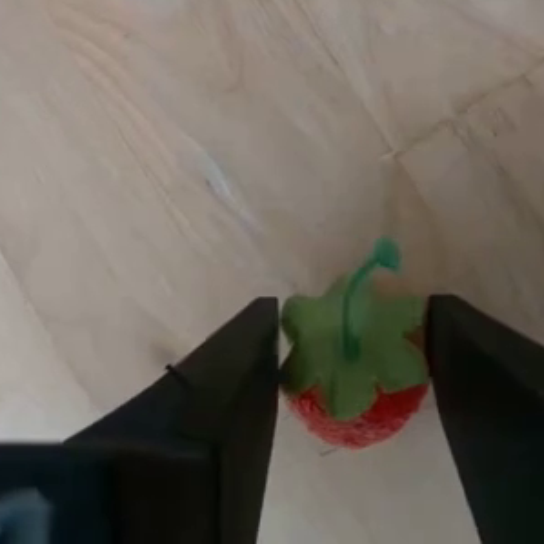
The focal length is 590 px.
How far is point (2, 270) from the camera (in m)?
0.139
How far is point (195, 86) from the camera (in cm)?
11.3
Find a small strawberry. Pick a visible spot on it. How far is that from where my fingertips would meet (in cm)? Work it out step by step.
Where the fingertips would meet: at (353, 320), depth ≈ 10.9 cm
Small strawberry: at (355, 379), depth ≈ 9.7 cm
Forward = object depth - fingertip depth = 9.7 - 10.9 = -1.2 cm
Right of the fingertips ≈ -0.1 cm
Down from the fingertips ≈ 0.8 cm
Straight-line distance = √(forward² + right² + down²) = √((-1.2)² + (-0.1)² + 0.8²) = 1.4 cm
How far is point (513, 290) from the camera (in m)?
0.099
